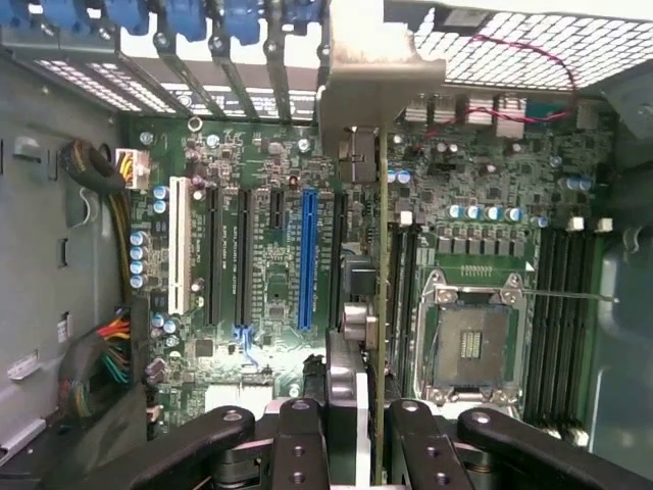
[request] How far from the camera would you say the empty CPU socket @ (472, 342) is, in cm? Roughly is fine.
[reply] Roughly 28cm
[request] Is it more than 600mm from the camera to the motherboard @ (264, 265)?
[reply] No
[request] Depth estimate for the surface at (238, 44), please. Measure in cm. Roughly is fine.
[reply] Roughly 15cm
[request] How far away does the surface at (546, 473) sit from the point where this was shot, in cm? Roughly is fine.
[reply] Roughly 8cm
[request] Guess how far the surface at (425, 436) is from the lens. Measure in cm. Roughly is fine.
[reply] Roughly 9cm
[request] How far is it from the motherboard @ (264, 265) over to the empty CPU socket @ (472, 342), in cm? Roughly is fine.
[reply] Roughly 15cm
